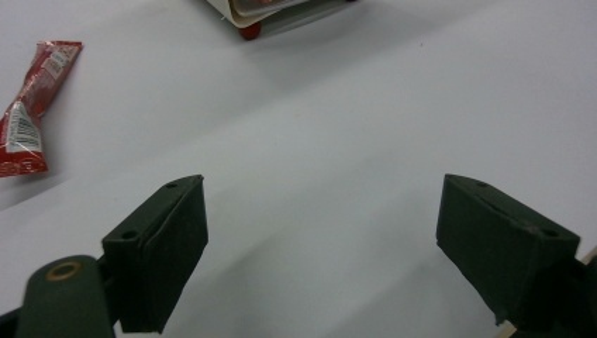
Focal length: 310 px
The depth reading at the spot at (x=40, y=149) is 0.14 meters.
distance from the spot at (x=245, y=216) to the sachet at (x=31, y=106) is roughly 0.14 meters
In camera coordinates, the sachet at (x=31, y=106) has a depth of 0.17 meters.
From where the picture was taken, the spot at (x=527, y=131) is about 0.15 meters away.
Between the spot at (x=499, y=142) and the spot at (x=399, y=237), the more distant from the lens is the spot at (x=499, y=142).
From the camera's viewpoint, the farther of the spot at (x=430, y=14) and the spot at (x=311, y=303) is the spot at (x=430, y=14).
